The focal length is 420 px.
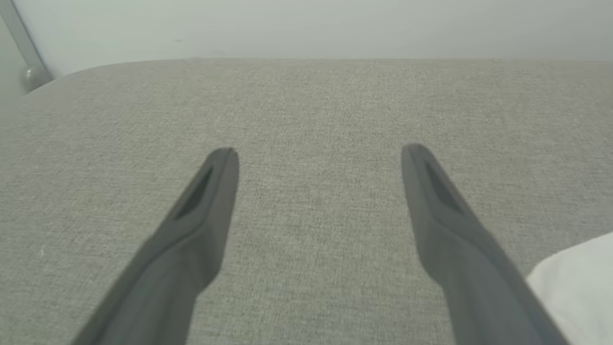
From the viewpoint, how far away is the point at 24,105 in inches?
15.73

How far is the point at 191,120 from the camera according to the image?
32.1cm

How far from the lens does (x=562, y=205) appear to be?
211 millimetres

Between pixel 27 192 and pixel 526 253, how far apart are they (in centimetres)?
29.8

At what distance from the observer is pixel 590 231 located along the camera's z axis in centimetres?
19.7

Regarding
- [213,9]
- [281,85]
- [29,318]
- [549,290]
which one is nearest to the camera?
[549,290]

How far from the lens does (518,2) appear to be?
49.9cm

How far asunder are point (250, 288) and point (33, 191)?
176 mm

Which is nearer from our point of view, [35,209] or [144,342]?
[144,342]

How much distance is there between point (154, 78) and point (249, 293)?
0.28 metres

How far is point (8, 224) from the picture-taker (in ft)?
0.84

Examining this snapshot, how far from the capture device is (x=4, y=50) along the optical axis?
0.69 metres

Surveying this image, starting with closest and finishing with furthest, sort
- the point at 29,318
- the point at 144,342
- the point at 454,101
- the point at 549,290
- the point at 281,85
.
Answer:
1. the point at 144,342
2. the point at 549,290
3. the point at 29,318
4. the point at 454,101
5. the point at 281,85

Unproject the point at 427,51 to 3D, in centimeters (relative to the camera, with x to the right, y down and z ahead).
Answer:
(17.4, -17.6, 57.1)

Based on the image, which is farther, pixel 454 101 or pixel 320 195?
pixel 454 101

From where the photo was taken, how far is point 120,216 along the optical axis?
0.813 ft

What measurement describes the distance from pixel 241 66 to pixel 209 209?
1.161 ft

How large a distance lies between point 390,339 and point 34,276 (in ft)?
0.59

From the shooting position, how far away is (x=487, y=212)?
0.700 ft

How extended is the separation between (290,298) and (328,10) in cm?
47.5

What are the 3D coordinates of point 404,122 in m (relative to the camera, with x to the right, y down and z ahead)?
(0.070, -0.036, 0.288)

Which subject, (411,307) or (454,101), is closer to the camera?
(411,307)

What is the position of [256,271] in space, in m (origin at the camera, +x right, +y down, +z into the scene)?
(-0.024, 0.047, 0.206)
